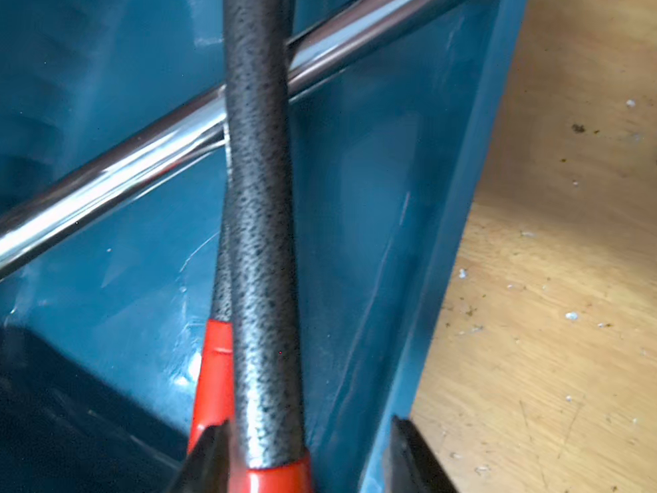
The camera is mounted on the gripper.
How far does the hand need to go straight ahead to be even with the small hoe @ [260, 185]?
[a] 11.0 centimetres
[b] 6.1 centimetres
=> b
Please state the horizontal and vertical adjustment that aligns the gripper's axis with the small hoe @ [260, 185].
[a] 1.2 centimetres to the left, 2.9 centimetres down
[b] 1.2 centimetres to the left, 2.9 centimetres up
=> b
